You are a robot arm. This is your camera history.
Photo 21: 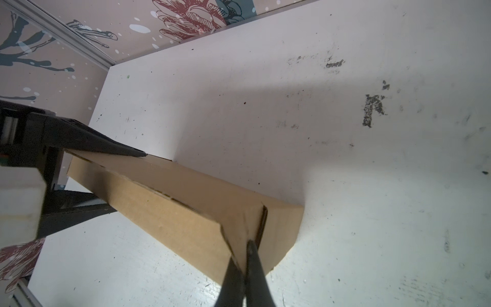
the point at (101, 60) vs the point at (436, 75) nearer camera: The point at (436, 75).
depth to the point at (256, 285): 64 millimeters.
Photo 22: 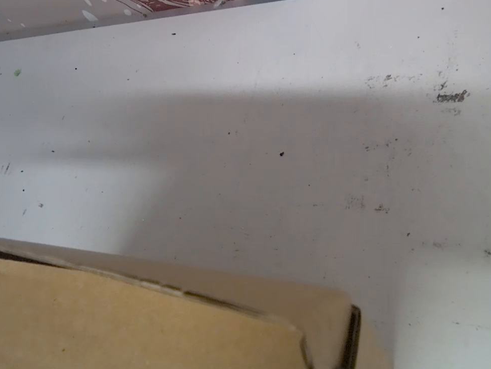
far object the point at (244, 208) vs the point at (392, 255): The point at (244, 208).
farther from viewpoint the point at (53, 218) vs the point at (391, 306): The point at (53, 218).
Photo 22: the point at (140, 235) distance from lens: 374 millimeters.
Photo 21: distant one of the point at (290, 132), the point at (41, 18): The point at (41, 18).
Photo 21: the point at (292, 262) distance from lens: 234 millimeters.
